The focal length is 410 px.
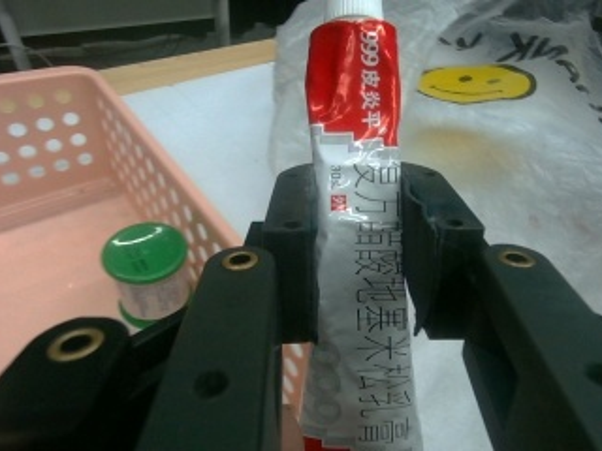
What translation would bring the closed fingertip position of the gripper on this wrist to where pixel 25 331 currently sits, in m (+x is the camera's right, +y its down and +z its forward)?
(-0.161, 0.062, 0.124)

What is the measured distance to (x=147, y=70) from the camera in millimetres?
464

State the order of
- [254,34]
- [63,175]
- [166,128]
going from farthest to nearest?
[254,34] → [166,128] → [63,175]

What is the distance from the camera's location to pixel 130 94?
40.7cm

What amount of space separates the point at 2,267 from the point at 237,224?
142 millimetres

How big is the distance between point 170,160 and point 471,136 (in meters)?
0.317

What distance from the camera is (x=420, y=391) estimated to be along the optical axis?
8.79 inches

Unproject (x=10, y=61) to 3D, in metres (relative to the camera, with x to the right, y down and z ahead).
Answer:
(-0.974, -0.555, 1.455)

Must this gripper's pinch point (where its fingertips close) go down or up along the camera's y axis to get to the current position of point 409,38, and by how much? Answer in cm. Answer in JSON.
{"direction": "up", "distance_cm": 10.0}

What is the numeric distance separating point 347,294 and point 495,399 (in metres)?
0.039

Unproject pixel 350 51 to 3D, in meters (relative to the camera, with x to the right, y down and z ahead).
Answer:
(0.011, -0.039, 0.092)

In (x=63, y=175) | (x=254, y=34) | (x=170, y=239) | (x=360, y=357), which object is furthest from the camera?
(x=254, y=34)

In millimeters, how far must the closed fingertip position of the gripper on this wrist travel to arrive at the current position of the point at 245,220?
205

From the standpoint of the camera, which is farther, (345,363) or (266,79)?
(266,79)

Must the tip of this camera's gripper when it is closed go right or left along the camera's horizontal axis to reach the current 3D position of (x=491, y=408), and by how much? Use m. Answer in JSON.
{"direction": "right", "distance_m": 0.020}

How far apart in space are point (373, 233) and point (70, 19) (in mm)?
1774

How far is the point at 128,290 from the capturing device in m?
0.203

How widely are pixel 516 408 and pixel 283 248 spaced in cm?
4.9

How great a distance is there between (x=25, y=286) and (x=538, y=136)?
1.552 feet

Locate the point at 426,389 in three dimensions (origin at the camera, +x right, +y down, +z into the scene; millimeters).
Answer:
(71, 93, 225)

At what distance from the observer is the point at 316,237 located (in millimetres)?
99

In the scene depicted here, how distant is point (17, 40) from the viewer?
139.1 centimetres

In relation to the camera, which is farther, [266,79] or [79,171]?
[266,79]

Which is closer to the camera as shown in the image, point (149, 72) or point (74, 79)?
point (74, 79)

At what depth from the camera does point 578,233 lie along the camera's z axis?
0.324 meters

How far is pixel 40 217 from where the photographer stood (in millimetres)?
288

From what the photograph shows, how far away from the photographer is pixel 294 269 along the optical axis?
0.084m
